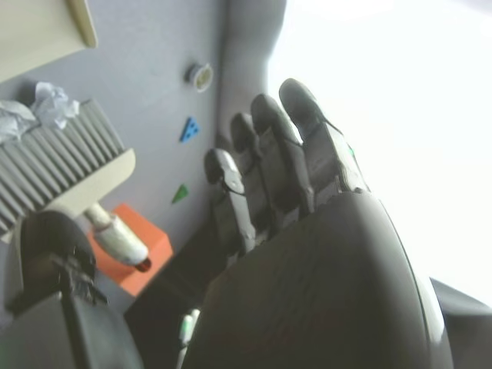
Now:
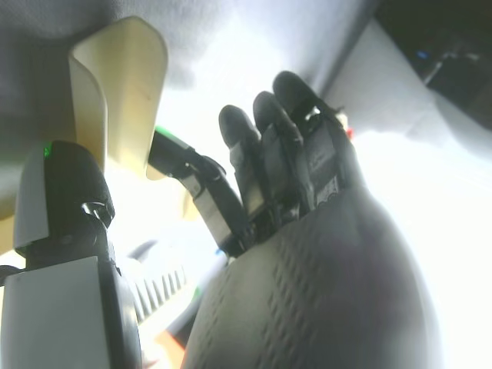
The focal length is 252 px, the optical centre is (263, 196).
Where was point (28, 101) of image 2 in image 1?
out of view
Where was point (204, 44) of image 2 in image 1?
out of view
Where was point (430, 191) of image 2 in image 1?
out of view
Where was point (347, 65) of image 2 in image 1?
out of view
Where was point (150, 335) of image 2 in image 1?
[90, 197]
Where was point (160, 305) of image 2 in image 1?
[93, 169]
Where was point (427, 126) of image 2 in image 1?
out of view
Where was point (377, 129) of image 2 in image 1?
out of view
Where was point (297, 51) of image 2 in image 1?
out of view
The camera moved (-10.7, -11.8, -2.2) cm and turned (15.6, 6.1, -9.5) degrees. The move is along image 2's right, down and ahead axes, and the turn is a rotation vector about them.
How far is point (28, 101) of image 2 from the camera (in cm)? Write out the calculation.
Match in image 1: out of view, so can't triangulate
Depth ≈ 9.1 cm
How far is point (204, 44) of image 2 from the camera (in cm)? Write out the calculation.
Match in image 1: out of view, so can't triangulate
Depth ≈ 14.2 cm
